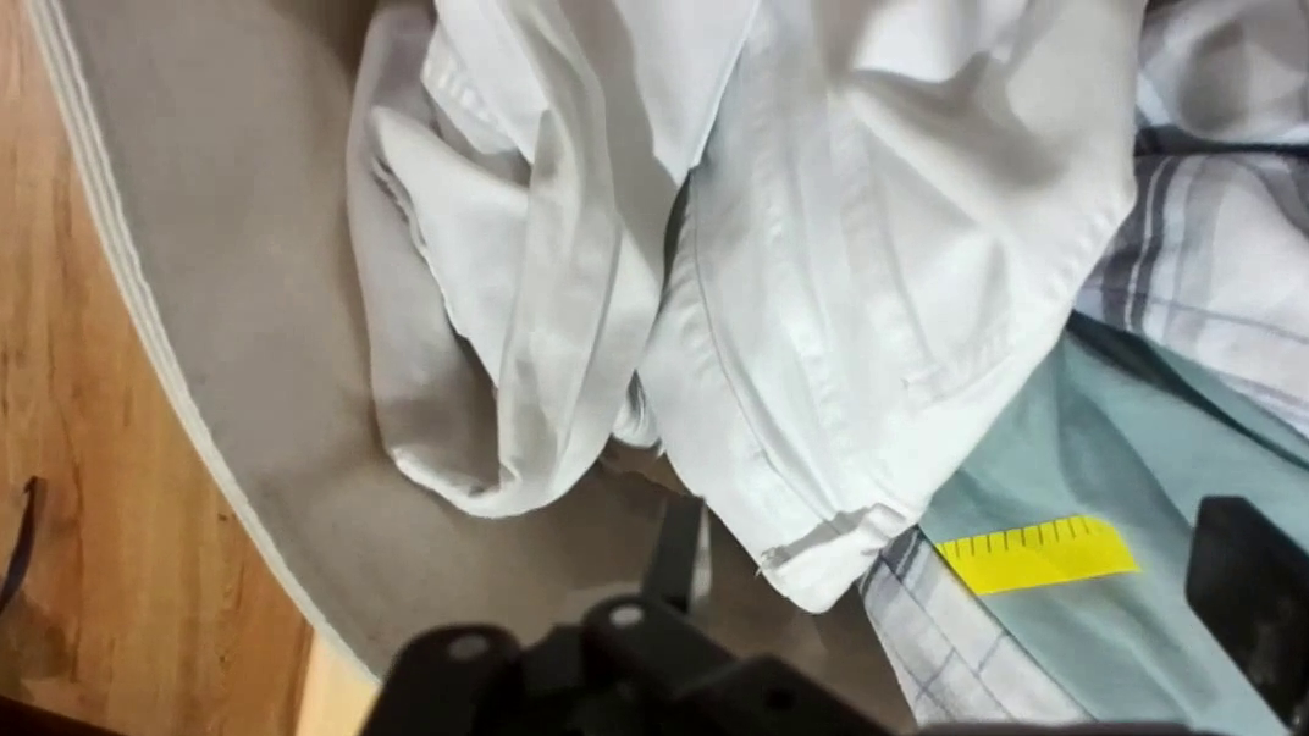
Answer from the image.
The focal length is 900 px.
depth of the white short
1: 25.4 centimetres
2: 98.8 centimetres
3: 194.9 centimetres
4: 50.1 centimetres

1

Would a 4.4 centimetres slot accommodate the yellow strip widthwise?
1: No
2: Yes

2

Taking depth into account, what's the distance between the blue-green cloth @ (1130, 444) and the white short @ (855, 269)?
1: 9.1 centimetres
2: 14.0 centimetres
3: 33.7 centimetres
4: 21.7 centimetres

1

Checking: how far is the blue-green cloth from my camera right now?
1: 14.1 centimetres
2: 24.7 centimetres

2

